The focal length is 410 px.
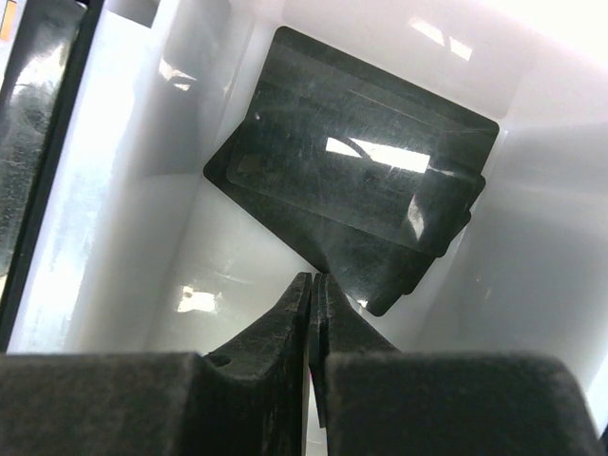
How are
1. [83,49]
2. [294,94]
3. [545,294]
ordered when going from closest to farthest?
1. [83,49]
2. [545,294]
3. [294,94]

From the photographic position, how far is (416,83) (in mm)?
146

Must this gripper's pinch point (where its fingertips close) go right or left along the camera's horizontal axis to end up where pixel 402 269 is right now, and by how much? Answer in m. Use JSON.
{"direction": "right", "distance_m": 0.034}

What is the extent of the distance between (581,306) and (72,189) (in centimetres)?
12.0

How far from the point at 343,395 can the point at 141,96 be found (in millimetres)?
62

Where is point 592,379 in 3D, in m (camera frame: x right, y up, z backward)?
(0.068, -0.036, -0.091)

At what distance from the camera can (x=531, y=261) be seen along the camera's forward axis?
5.07 inches

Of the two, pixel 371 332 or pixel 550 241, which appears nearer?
pixel 371 332

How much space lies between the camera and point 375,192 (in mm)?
151

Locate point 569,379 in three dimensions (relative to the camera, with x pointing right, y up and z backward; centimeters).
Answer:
(2.1, -1.2, -3.1)

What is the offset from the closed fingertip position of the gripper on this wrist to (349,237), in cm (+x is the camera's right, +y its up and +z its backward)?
(1.3, 1.6, -0.6)

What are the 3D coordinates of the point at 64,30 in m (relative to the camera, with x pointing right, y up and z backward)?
(-0.037, 0.031, -0.067)

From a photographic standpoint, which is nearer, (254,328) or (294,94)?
(254,328)

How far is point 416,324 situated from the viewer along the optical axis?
0.17m

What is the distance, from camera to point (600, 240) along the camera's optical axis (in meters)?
0.10

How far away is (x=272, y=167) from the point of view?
148 mm

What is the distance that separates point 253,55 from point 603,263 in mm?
122

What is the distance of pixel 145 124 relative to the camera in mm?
77

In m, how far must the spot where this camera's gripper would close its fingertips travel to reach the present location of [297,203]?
0.03

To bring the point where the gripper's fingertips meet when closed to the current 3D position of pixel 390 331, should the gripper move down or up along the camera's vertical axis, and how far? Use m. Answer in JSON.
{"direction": "down", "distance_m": 0.024}

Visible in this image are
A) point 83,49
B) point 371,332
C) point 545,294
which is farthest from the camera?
point 545,294

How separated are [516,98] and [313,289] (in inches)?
3.85

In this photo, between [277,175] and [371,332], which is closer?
[371,332]

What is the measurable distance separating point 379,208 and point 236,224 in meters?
0.05

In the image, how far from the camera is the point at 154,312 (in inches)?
5.84

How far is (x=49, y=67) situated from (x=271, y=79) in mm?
84

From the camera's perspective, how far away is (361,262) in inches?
6.21
